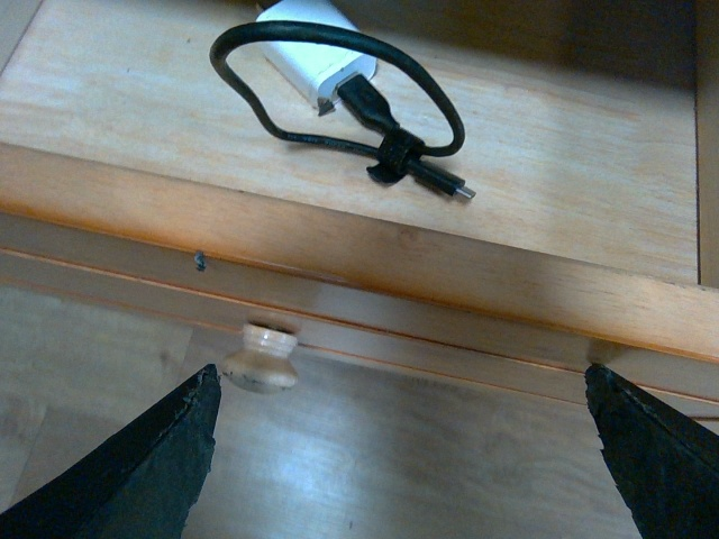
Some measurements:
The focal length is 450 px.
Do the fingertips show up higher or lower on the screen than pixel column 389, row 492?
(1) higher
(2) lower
1
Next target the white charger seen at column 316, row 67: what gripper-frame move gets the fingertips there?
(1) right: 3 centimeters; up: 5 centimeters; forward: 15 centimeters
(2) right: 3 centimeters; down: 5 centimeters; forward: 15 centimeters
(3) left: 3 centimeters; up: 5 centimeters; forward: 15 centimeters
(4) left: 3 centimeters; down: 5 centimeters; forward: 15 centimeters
3
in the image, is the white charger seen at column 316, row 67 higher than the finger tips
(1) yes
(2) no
1
